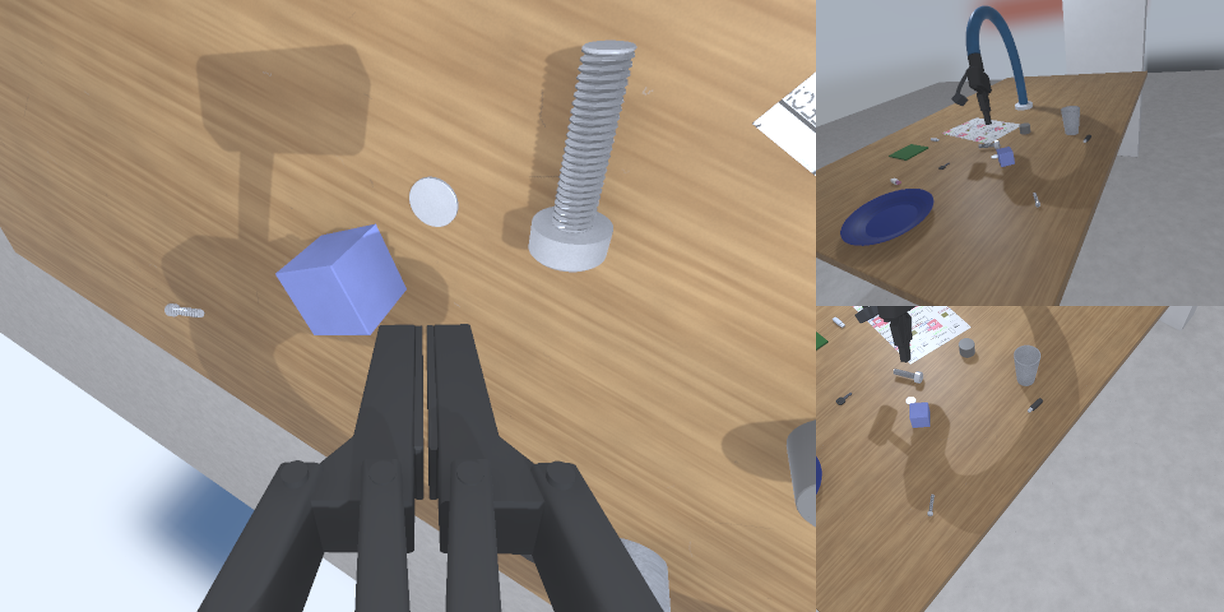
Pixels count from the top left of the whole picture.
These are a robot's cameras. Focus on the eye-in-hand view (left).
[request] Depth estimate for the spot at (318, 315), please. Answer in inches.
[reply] 9.4 inches
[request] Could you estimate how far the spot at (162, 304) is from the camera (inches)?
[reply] 17.2 inches
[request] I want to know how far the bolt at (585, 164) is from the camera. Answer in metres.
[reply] 0.147 metres
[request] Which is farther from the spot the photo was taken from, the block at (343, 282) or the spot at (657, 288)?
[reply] The block at (343, 282)
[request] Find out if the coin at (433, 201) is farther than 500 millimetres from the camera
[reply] No
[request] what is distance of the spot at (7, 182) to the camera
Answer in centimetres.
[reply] 43.1 centimetres
